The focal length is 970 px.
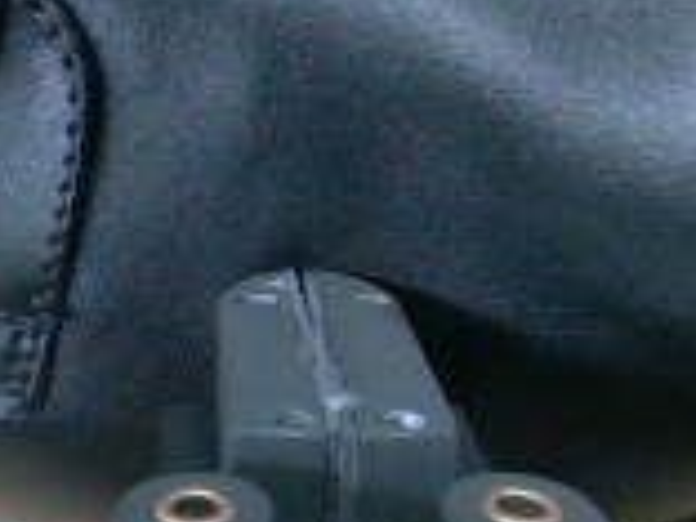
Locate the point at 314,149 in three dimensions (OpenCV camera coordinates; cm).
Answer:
(-0.4, -1.1, 9.8)

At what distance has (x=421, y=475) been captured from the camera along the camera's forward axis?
0.079m

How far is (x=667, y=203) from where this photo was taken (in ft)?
0.315

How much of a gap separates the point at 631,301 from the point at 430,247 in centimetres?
2.0

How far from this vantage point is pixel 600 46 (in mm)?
96

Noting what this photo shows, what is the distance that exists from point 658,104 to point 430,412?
3.8 cm

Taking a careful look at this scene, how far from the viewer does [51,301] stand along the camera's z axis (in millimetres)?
104

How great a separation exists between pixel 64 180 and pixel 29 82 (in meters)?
0.011

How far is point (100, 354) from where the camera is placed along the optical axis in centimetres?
10.8

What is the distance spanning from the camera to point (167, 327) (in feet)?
0.347

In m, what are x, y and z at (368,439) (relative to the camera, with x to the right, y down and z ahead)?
(0.001, 0.014, 0.077)

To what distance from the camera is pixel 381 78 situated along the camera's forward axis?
96 mm

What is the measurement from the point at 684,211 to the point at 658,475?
0.029 m

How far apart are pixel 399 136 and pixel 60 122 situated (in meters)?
0.034

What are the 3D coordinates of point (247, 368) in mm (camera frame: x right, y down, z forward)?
(-9, 10, 85)

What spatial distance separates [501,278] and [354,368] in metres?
0.021

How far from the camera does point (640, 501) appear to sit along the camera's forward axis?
11.0cm

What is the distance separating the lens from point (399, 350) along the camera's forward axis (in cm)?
8.9
